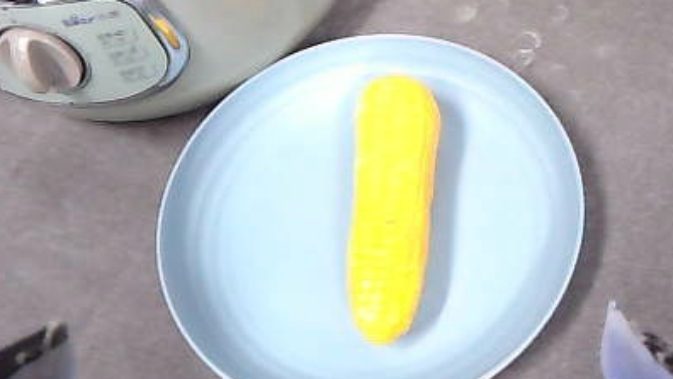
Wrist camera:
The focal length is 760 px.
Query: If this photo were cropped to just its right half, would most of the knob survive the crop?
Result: No
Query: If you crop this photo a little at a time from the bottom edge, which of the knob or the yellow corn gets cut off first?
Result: The yellow corn
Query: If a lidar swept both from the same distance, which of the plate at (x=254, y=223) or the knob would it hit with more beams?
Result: The plate
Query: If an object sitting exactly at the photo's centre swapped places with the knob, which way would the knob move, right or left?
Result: Right
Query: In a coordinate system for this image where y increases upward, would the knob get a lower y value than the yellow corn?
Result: No
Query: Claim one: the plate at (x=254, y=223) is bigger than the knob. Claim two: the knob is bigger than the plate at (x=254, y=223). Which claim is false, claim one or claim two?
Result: Claim two
